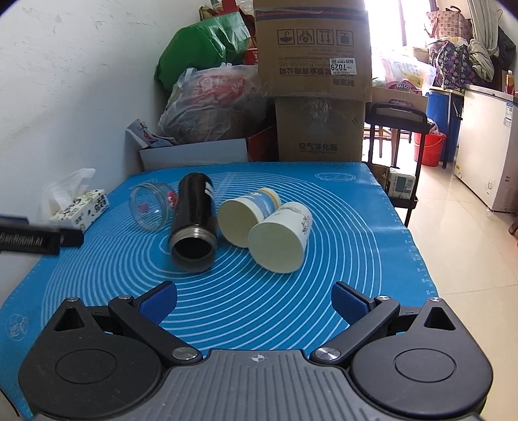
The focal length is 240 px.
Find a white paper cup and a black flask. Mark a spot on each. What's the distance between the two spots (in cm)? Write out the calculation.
White paper cup: at (280, 238), depth ≈ 26.5 cm
Black flask: at (194, 223), depth ≈ 28.4 cm
Difference in the image plane ≈ 10.2 cm
Depth difference = 28.4 - 26.5 = 1.9 cm
Distance = sqrt(difference in the image plane^2 + depth difference^2) = sqrt(10.2^2 + 1.9^2) = 10.4 cm
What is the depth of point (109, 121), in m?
0.554
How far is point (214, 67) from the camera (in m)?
0.660
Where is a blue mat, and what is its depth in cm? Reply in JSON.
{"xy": [356, 227], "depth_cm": 35.0}
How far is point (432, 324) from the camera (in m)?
0.073
